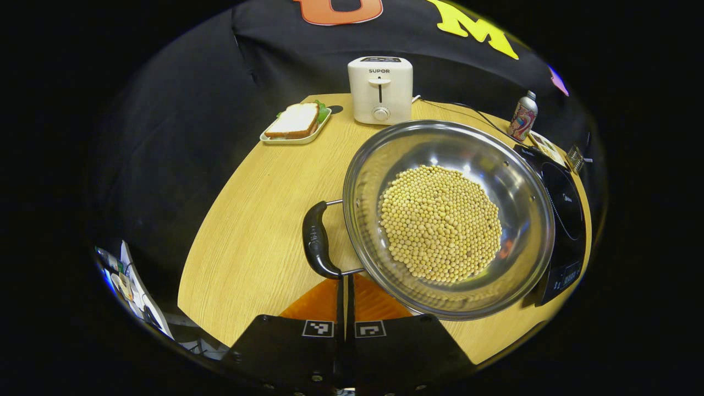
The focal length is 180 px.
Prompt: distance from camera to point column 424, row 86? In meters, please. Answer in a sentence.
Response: By my estimate, point column 424, row 86 is 0.425 m from the camera.

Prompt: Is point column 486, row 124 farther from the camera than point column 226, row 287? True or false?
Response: True.

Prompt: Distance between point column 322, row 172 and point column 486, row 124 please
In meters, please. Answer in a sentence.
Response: The estimated distance from point column 486, row 124 to point column 322, row 172 is 0.456 m.

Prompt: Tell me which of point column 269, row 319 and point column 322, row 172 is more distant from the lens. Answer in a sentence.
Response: Checking point column 269, row 319 against point column 322, row 172, the farther from the camera turns out to be point column 322, row 172.

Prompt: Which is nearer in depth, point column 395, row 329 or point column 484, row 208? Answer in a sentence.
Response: Checking point column 395, row 329 against point column 484, row 208, the one with less depth is point column 395, row 329.

